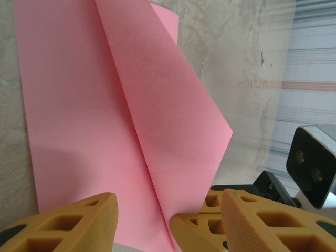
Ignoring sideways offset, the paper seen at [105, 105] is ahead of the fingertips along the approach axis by 3.0 cm.
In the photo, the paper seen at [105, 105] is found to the left of the gripper.
